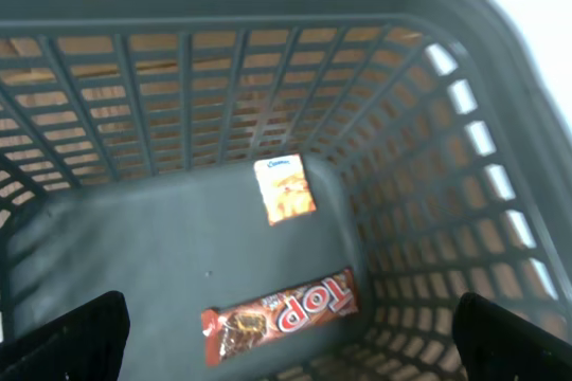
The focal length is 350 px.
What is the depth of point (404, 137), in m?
0.323
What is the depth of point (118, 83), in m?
0.226
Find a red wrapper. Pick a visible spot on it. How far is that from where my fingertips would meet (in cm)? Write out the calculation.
Where the fingertips would meet: at (285, 312), depth ≈ 9.5 cm
Red wrapper: at (242, 327), depth ≈ 35.1 cm
Forward = object depth − fingertip depth = 35.1 − 9.5 = 25.6 cm
Right of the fingertips ≈ -4.7 cm
Down from the fingertips ≈ 10.6 cm
Straight-line distance = √(forward² + right² + down²) = √(25.6² + (-4.7)² + 10.6²) = 28.1 cm
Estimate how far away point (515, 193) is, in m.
0.234
